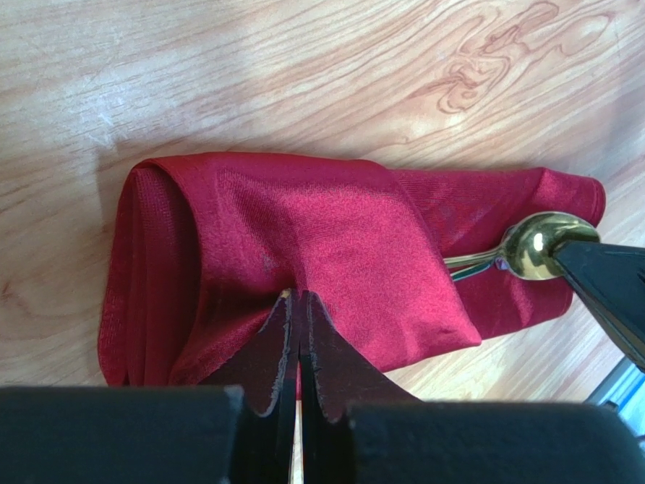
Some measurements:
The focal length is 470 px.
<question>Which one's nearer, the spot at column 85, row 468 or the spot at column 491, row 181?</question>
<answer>spot at column 85, row 468</answer>
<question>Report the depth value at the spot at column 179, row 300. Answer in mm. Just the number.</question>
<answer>129</answer>
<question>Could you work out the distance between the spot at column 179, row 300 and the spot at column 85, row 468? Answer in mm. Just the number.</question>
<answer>103</answer>
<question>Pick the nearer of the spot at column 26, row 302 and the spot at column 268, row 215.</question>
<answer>spot at column 26, row 302</answer>
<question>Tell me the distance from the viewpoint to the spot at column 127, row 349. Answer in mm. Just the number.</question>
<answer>127</answer>
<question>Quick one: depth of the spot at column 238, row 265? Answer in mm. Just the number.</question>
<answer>135</answer>
